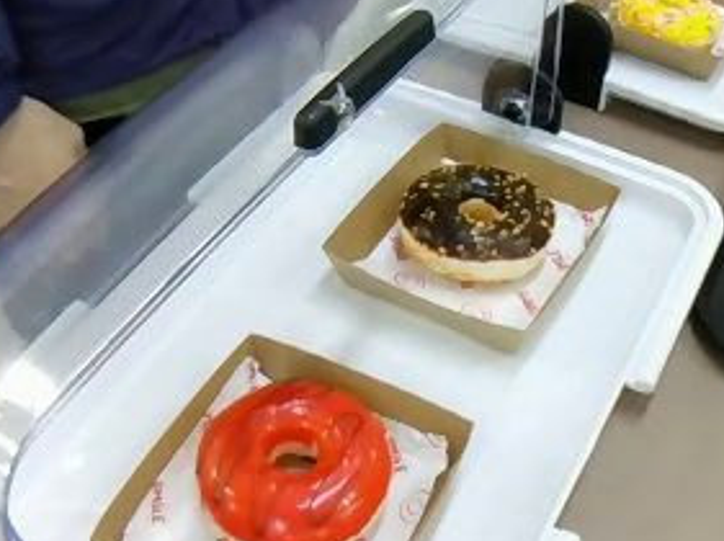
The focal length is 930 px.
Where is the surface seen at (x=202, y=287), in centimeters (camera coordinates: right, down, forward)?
(-9.6, 0.9, 55.4)

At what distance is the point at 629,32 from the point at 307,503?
471mm

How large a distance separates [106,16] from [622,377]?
442 mm

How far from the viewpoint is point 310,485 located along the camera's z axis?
0.42m

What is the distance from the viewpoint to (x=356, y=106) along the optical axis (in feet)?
1.14

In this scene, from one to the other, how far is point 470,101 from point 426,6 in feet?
0.75

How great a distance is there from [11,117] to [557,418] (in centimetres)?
43.6

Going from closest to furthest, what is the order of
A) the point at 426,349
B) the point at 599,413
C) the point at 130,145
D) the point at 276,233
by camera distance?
the point at 130,145, the point at 599,413, the point at 426,349, the point at 276,233

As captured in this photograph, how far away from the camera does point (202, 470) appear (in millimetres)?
428

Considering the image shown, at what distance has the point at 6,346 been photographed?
30.8 cm

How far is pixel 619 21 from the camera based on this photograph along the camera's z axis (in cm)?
71.2

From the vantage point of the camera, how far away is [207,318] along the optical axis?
1.756ft

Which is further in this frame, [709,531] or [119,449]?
[119,449]

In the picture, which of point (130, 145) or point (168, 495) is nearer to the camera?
point (130, 145)

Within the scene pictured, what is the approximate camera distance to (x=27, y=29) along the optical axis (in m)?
0.64

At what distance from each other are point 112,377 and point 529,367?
23.1 centimetres

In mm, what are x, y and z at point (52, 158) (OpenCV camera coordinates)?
(-239, -87, 690)

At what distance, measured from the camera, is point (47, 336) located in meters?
0.31

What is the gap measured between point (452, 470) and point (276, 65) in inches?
8.17

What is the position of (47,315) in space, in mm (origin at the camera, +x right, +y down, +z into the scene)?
(-110, 15, 315)

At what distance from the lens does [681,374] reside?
1.636 ft

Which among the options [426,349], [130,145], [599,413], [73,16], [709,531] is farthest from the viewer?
[73,16]

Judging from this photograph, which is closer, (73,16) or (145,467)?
(145,467)
